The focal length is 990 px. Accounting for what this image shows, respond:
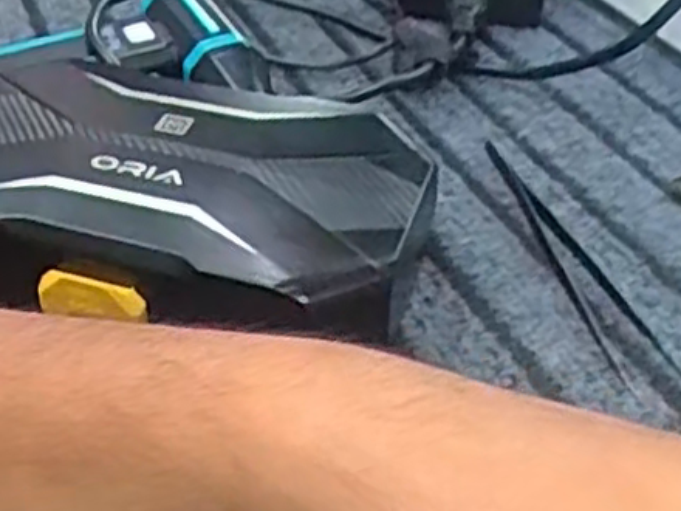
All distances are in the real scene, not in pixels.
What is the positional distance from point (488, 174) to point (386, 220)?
11.1 cm

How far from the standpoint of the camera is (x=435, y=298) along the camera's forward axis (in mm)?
361

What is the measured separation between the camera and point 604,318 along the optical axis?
36.0 cm

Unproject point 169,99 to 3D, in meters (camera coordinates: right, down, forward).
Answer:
(-0.065, -0.059, 0.372)

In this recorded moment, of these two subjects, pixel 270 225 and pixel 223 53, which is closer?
pixel 270 225

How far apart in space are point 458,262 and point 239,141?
0.093 meters

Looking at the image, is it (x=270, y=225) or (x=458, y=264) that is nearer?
(x=270, y=225)

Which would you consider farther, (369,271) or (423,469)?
(369,271)

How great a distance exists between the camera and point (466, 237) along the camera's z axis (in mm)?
391

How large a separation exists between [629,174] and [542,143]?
0.039 metres

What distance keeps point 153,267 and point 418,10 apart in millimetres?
268

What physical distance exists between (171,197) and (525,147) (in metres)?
0.183

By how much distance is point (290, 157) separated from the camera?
1.150 ft

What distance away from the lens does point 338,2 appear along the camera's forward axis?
54.2 centimetres

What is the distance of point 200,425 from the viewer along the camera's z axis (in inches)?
7.79

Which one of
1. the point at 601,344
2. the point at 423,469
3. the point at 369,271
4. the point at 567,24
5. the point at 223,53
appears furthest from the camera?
the point at 567,24

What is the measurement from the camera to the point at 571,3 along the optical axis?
52.9cm

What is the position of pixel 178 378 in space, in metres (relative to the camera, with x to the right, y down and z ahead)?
(-0.033, 0.025, 0.203)

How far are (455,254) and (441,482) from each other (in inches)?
8.02

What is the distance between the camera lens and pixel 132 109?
1.198ft

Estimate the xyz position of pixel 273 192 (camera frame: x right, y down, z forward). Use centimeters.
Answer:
(-2.3, -2.1, 33.4)

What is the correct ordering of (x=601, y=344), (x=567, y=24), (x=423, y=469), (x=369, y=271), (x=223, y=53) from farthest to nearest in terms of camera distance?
1. (x=567, y=24)
2. (x=223, y=53)
3. (x=601, y=344)
4. (x=369, y=271)
5. (x=423, y=469)

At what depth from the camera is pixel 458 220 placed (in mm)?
400
